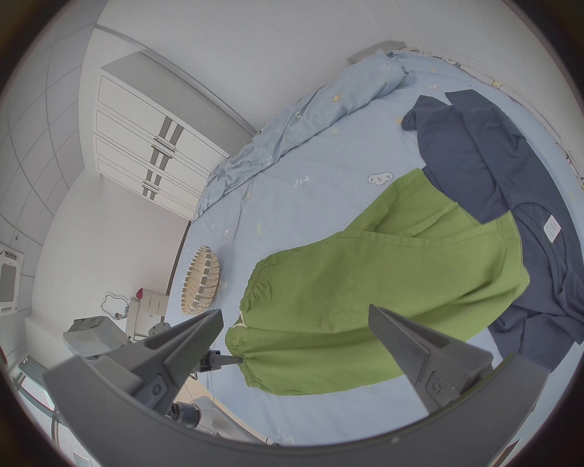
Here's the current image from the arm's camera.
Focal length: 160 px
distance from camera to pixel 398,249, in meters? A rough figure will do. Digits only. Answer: 0.20
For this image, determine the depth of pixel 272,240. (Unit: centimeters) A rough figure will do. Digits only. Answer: 43
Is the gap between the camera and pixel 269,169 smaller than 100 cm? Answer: yes
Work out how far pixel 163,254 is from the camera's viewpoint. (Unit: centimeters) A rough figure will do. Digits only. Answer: 268
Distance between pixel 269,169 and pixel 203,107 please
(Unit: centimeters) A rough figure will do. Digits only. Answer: 122
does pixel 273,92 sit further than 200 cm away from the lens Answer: no
